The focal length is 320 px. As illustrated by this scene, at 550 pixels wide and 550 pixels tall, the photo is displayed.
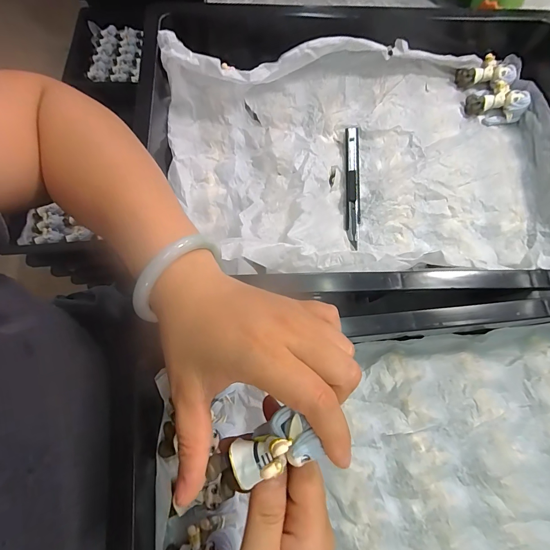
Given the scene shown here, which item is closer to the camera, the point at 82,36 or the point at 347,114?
the point at 347,114

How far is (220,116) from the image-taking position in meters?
0.358

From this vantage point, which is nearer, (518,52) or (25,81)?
(25,81)

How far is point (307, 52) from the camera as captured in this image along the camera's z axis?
32.0cm

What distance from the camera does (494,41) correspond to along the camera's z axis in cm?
38.5

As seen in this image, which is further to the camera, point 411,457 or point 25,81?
point 411,457

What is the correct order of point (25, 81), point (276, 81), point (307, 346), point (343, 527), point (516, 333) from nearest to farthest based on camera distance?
point (307, 346), point (25, 81), point (343, 527), point (516, 333), point (276, 81)

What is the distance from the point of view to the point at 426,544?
0.866 ft

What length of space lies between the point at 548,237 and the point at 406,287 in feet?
0.608

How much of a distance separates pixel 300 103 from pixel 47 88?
0.242m

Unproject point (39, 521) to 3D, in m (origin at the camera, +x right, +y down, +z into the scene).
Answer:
(-0.123, 0.129, 0.168)

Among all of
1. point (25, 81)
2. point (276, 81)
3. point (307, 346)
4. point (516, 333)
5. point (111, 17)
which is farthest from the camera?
point (111, 17)

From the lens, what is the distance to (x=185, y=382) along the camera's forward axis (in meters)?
0.160

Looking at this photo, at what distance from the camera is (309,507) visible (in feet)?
0.532

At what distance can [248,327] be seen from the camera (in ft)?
0.511

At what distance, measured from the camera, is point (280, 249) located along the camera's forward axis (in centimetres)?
27.0

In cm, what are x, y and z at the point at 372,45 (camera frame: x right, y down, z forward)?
(10.3, -24.3, 34.2)

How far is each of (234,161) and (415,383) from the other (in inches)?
11.44

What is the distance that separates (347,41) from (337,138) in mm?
92

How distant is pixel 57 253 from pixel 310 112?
0.553 m

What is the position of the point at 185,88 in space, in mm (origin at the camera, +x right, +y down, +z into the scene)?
(-93, -195, 337)

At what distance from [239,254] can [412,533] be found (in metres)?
0.272

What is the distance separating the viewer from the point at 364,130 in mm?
363
